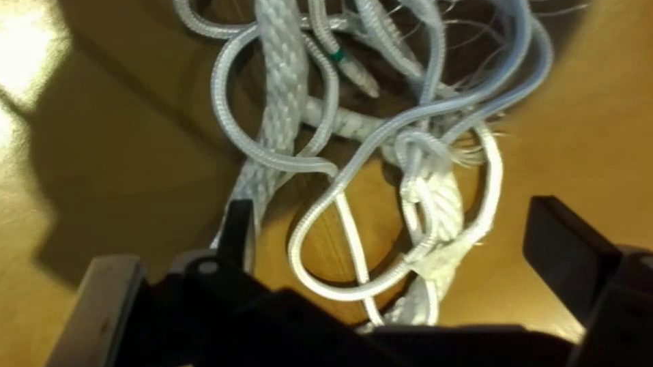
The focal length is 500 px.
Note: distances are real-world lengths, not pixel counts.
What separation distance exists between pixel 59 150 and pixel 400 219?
0.166 metres

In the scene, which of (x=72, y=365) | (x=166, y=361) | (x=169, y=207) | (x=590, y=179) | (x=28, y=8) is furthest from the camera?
(x=590, y=179)

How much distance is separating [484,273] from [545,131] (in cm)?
8.4

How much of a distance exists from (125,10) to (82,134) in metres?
0.057

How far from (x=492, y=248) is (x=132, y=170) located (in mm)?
193

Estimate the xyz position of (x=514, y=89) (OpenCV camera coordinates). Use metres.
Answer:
(0.091, -0.046, 0.244)

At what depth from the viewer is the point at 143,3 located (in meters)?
0.203

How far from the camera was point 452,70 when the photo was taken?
24.1 cm

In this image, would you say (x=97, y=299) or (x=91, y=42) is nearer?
(x=97, y=299)

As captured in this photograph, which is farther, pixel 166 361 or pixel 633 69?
pixel 633 69

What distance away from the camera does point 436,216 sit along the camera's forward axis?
25.6 cm

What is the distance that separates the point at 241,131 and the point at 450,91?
3.93 inches

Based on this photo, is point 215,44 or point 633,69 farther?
point 633,69

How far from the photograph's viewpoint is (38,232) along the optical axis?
0.221 meters

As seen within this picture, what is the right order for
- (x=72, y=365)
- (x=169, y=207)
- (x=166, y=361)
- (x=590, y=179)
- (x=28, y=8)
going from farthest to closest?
(x=590, y=179) → (x=169, y=207) → (x=28, y=8) → (x=166, y=361) → (x=72, y=365)

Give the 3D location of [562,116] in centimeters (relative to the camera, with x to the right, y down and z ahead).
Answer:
(12.1, -3.4, 26.1)

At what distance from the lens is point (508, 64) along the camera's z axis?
233 millimetres

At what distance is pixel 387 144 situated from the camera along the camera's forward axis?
0.798ft

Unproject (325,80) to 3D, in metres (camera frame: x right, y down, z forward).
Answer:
(-0.001, -0.047, 0.227)

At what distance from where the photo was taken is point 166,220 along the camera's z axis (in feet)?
0.771

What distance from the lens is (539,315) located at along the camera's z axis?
0.301 metres

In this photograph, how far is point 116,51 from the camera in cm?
20.6

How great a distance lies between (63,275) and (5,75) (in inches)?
3.69
